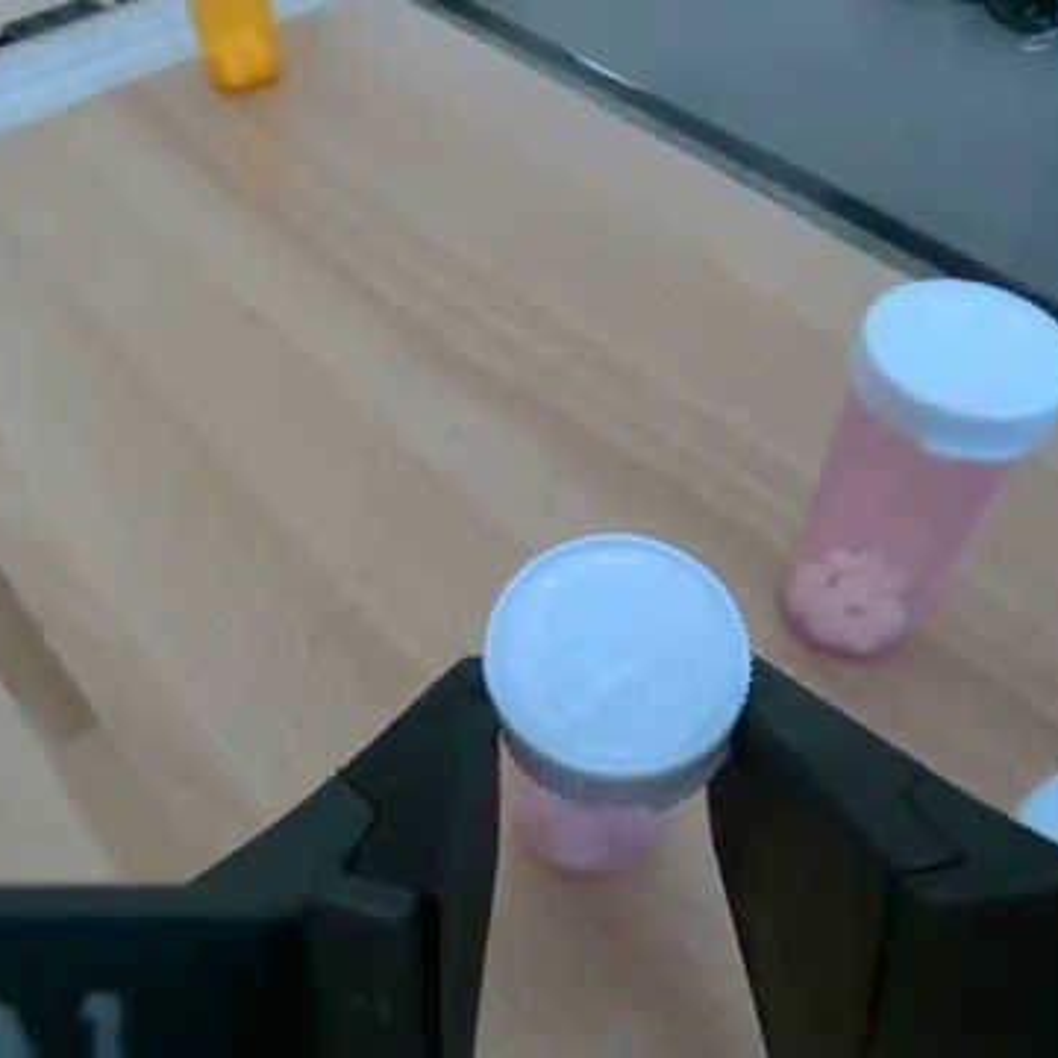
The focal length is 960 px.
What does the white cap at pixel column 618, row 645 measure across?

The span of the white cap at pixel column 618, row 645 from edge to edge is 2.6cm.

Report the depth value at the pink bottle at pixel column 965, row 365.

The scene depth at the pink bottle at pixel column 965, row 365 is 12.2cm.

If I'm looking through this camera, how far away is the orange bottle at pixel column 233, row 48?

From where the picture was taken, the orange bottle at pixel column 233, row 48 is about 27.4cm away.

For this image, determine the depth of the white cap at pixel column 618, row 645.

The white cap at pixel column 618, row 645 appears at a camera distance of 9.7cm.

